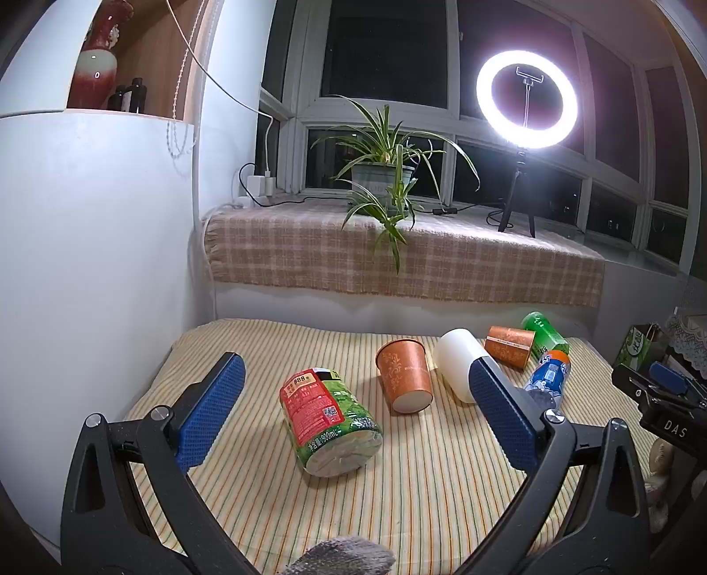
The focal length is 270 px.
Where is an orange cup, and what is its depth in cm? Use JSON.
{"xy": [401, 362], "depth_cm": 33.1}
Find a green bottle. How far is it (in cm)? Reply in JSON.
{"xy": [546, 340], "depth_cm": 39.9}
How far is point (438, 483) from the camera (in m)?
0.217
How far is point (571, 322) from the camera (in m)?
0.525
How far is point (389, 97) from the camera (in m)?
1.041
